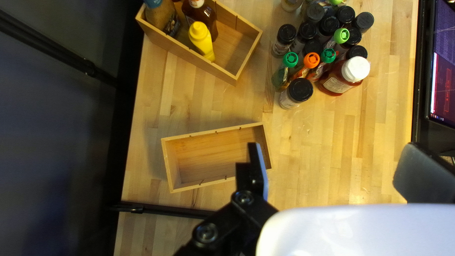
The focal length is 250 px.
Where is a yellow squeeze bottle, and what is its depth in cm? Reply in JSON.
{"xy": [198, 33], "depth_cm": 54.4}
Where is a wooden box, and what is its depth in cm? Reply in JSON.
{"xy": [202, 154], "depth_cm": 67.0}
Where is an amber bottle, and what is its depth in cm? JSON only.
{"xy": [198, 11], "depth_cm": 55.7}
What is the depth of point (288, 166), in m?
0.675
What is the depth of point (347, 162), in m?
0.675
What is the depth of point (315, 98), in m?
0.688
